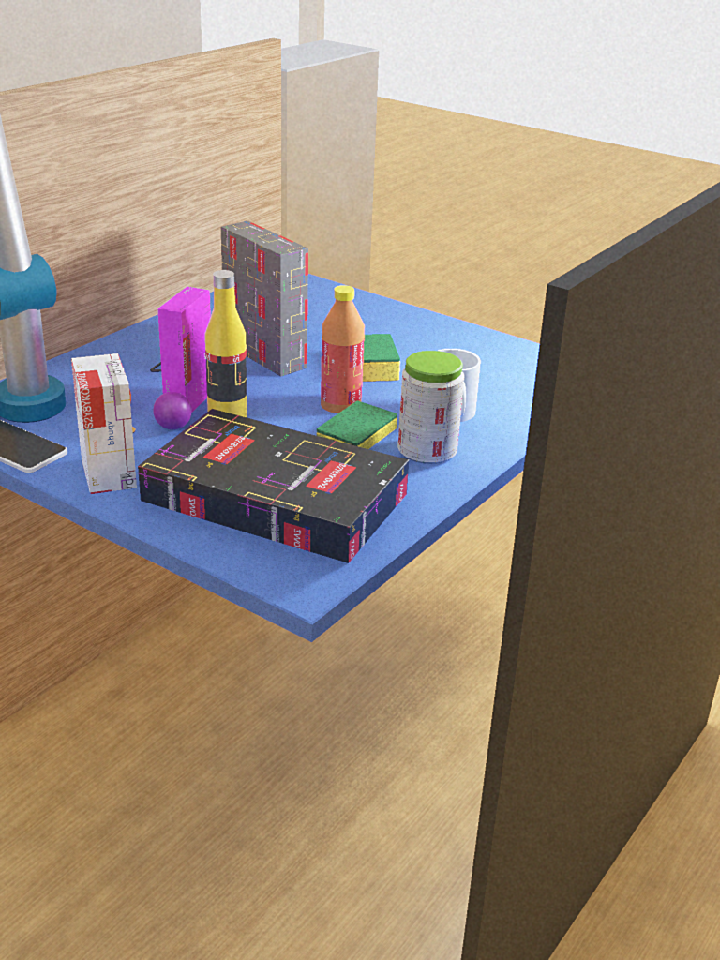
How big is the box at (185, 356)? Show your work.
Actual size ≈ 16.1 cm
Edges: (183, 290), (187, 397)
Apparent size = √((187 − 183)² + (397 − 290)²) = 107 px
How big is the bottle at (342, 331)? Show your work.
Actual size ≈ 19.5 cm
Edges: (341, 411), (344, 285)
Apparent size = √((344 − 341)² + (411 − 285)²) = 126 px
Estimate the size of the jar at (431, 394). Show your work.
Actual size ≈ 16.2 cm
Edges: (425, 463), (435, 350)
Apparent size = √((435 − 425)² + (463 − 350)²) = 113 px
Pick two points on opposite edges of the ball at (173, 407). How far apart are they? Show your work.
Actual size ≈ 5.4 cm
Edges: (159, 423), (184, 397)
Apparent size = √((184 − 159)² + (423 − 397)²) = 36 px
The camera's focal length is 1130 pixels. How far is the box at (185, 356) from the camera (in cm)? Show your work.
Depth = focal length × actual size / apparent size = 1130 × 16.1 / 107 = 170.0 cm
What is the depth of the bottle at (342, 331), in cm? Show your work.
Depth = focal length × actual size / apparent size = 1130 × 19.5 / 126 = 174.9 cm
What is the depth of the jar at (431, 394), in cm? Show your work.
Depth = focal length × actual size / apparent size = 1130 × 16.2 / 113 = 162.0 cm
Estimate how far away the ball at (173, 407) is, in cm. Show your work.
Depth = focal length × actual size / apparent size = 1130 × 5.4 / 36 = 169.5 cm
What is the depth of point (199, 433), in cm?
157.9
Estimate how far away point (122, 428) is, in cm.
150.4
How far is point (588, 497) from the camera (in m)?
1.144
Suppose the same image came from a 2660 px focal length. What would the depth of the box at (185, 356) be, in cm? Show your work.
Depth = focal length × actual size / apparent size = 2660 × 16.1 / 107 = 400.2 cm
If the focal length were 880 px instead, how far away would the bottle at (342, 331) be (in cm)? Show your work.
Depth = focal length × actual size / apparent size = 880 × 19.5 / 126 = 136.2 cm
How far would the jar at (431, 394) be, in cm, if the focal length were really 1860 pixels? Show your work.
Depth = focal length × actual size / apparent size = 1860 × 16.2 / 113 = 266.7 cm
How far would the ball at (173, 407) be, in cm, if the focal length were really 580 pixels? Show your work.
Depth = focal length × actual size / apparent size = 580 × 5.4 / 36 = 87.0 cm
